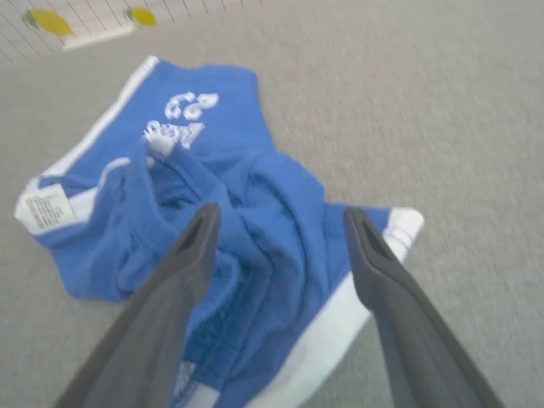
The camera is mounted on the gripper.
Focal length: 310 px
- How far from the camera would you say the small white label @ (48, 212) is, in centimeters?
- 20.1 centimeters.
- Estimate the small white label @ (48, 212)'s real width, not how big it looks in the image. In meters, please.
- 0.034 meters.
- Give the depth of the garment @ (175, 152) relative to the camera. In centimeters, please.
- 18.5 centimeters.
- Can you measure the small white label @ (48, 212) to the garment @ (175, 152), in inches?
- 3.8 inches.
